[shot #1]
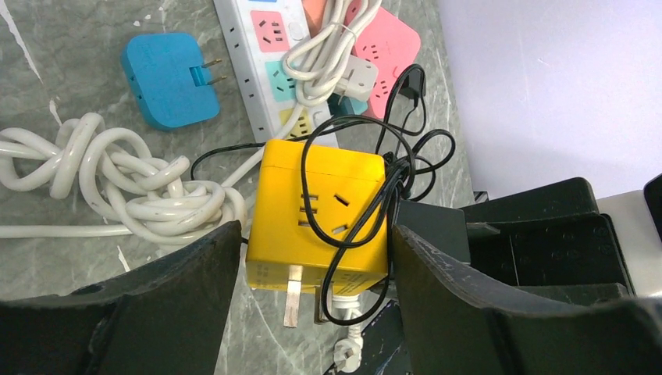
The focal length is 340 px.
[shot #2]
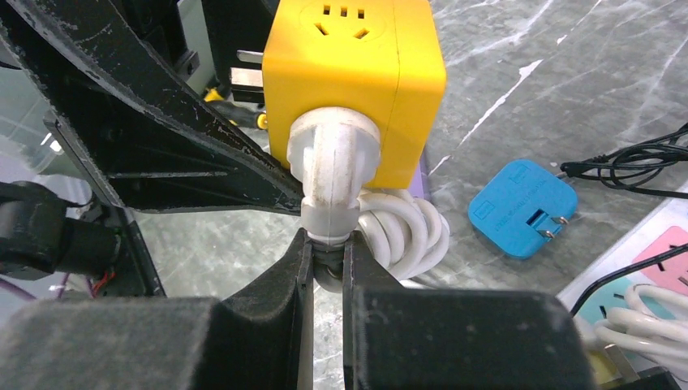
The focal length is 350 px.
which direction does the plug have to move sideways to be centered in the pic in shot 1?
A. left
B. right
B. right
